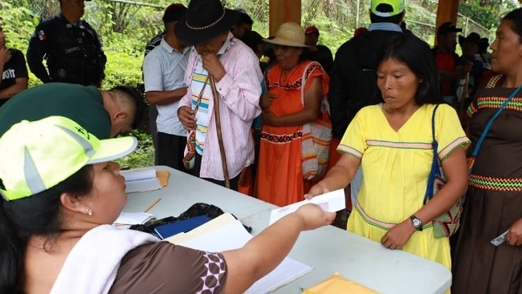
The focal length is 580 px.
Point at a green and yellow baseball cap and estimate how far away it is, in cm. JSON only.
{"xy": [49, 154], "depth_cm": 105.0}
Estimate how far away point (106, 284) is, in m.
1.03
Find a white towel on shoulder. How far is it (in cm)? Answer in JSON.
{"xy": [91, 275], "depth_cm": 102.4}
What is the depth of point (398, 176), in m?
1.71
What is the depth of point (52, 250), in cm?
108.4
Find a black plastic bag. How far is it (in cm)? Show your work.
Position in the image: (183, 216)
Edge pixels: (130, 227), (251, 227)
Span in the image = 251 - 130 = 121 px
Physical span ≈ 35.7 cm
Depth = focal length * physical span / span in the image = 580 * 35.7 / 121 = 171.1 cm
